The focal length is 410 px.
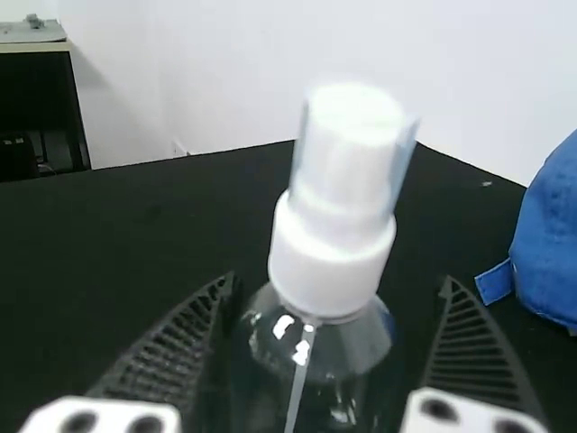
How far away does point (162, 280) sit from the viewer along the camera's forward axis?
9.47 inches

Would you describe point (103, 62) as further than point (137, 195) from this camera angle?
Yes

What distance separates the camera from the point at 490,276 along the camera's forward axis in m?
0.235

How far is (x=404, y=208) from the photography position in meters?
0.327

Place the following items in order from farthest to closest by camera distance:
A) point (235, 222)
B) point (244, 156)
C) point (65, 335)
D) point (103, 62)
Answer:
point (103, 62) > point (244, 156) > point (235, 222) > point (65, 335)

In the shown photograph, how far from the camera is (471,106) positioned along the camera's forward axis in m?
0.464

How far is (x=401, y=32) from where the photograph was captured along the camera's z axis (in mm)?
520

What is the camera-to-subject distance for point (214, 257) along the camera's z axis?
0.855ft

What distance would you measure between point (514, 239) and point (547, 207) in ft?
0.086

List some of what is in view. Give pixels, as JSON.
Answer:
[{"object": "bottle", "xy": [347, 180]}]

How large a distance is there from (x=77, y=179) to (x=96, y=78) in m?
1.408

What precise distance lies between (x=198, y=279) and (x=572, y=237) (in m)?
0.199

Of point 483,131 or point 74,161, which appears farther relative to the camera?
point 74,161

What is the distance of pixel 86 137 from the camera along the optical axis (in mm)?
1661

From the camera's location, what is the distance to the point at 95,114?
1621 millimetres

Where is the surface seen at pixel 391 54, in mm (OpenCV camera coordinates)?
(144, -209, 544)

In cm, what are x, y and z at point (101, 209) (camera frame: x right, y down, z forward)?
(-13.5, -0.2, 30.6)

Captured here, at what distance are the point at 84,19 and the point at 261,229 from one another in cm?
152.3
